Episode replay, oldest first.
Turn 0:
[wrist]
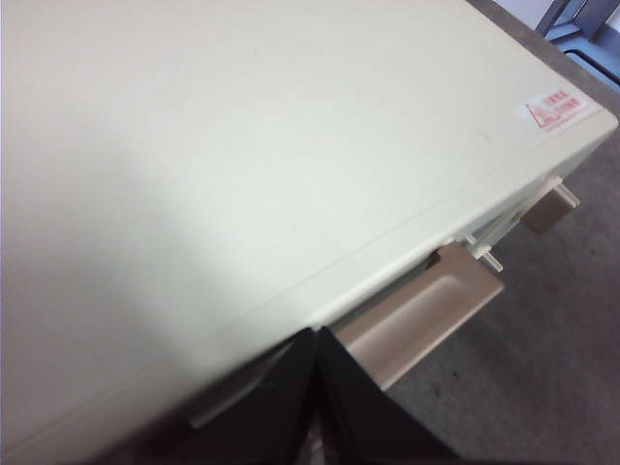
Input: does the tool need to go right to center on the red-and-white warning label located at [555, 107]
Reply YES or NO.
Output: YES
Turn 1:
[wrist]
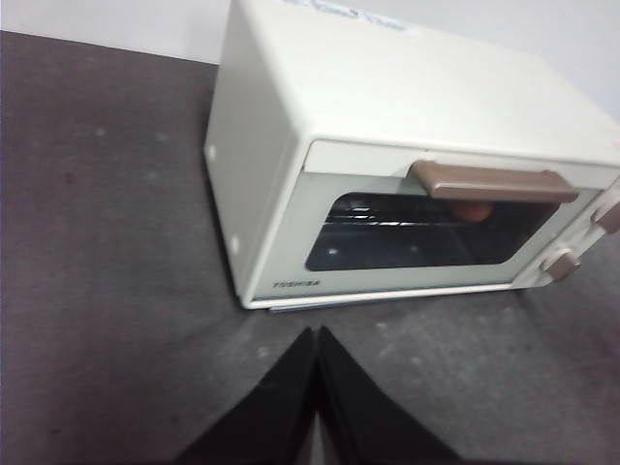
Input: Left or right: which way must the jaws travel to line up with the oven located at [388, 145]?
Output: right
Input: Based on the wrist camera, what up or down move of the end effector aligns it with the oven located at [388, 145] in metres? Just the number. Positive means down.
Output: -0.028
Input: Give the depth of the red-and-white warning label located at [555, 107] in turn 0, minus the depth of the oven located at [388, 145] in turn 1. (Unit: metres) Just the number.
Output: -0.052
